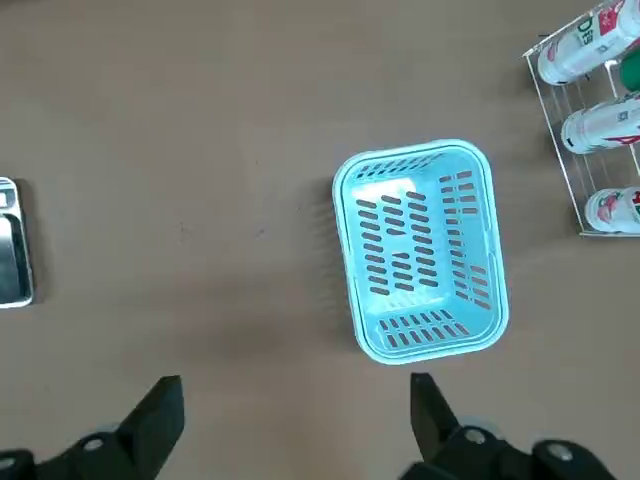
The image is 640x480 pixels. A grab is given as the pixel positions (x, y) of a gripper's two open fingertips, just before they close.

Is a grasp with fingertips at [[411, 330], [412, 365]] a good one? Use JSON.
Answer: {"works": true}

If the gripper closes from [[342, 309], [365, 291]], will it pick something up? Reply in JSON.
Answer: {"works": true}

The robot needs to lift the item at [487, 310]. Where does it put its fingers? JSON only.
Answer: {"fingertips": [[330, 252], [361, 253]]}

